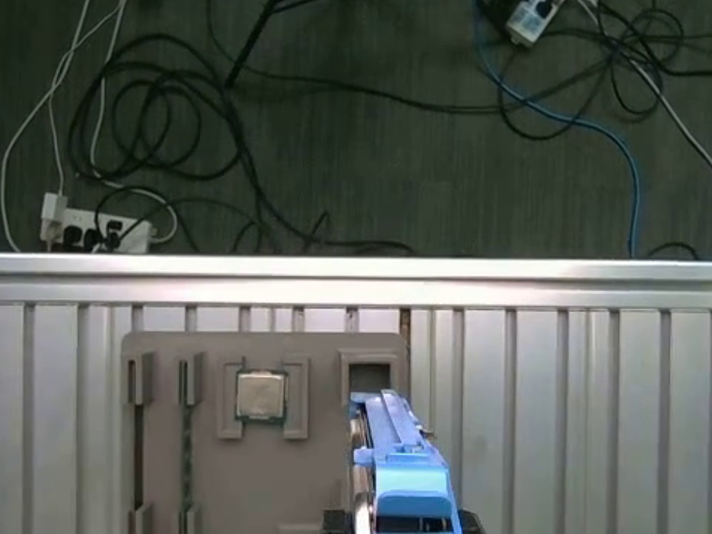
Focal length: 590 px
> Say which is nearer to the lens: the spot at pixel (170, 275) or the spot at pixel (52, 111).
the spot at pixel (170, 275)
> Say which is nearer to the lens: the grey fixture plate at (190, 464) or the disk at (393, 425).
the disk
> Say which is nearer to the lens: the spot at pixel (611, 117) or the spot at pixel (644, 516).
the spot at pixel (644, 516)
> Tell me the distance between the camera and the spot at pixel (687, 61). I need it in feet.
4.3 feet
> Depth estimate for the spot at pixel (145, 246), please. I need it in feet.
4.2 feet
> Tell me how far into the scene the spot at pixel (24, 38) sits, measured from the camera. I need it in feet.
4.4 feet
